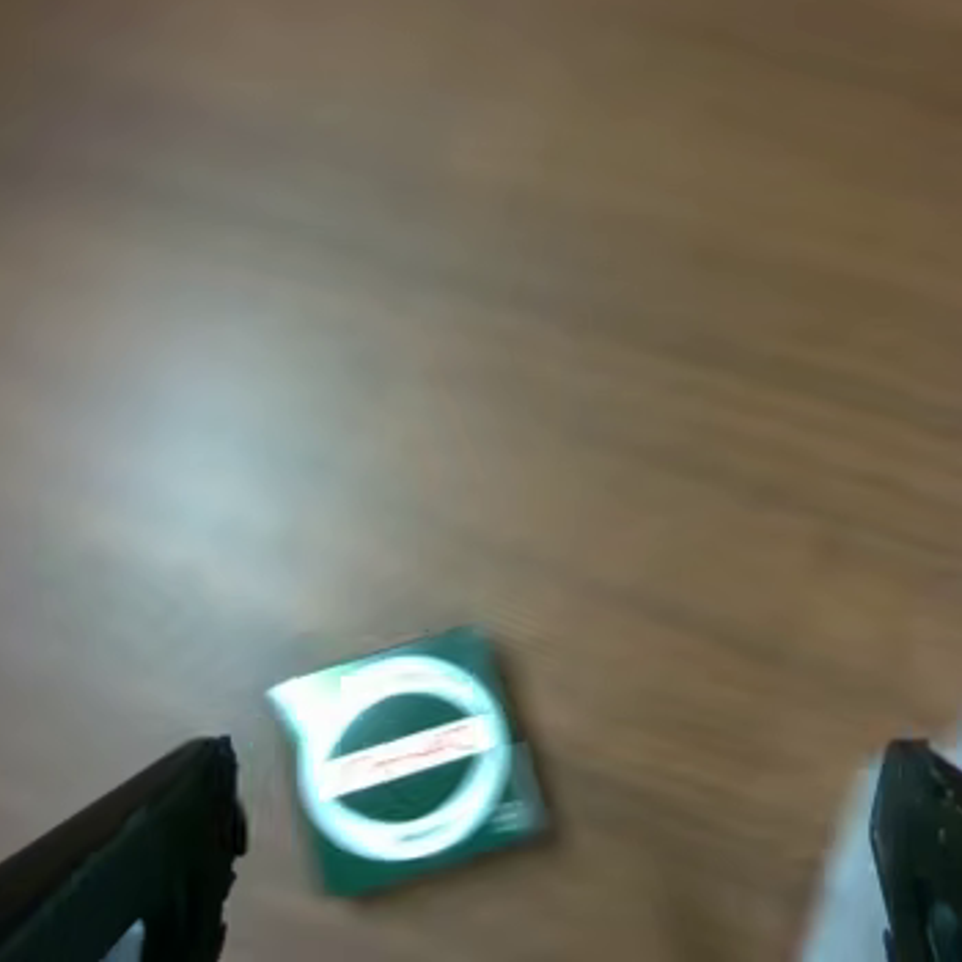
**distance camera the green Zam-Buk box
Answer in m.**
0.256

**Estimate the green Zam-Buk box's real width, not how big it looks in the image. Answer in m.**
0.064

